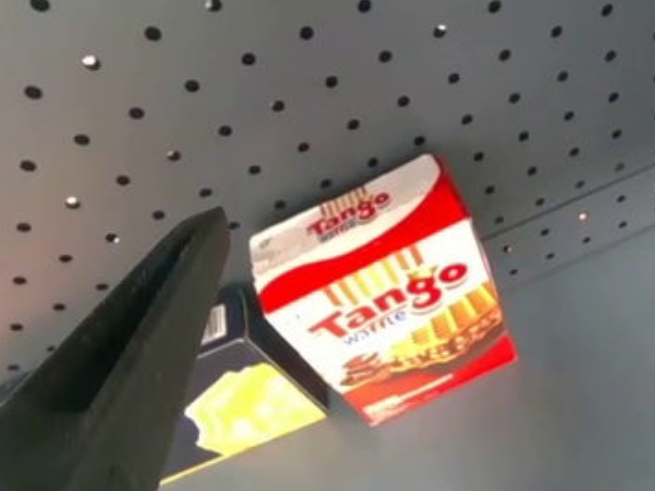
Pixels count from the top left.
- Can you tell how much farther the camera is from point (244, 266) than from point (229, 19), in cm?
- 9.5 cm
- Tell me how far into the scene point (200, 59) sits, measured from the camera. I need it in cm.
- 24.0 cm
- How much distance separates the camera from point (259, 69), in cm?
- 24.6 cm
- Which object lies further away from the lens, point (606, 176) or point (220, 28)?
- point (606, 176)
